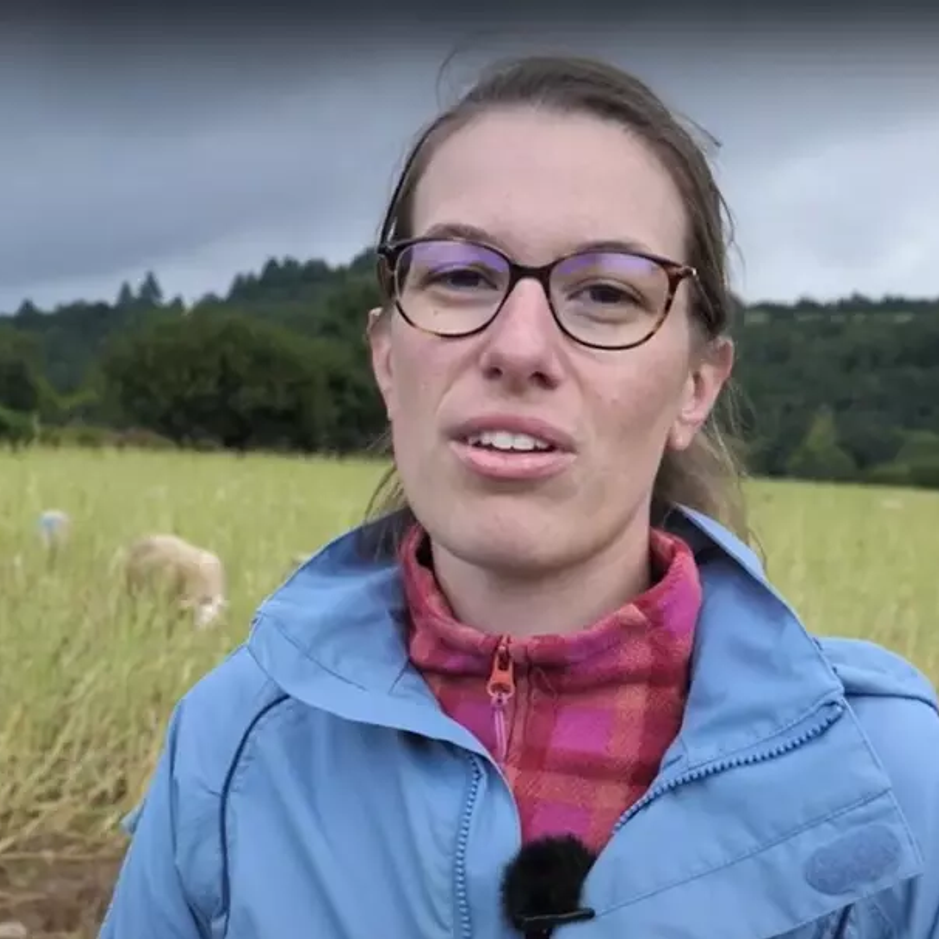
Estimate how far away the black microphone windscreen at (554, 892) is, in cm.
74.8
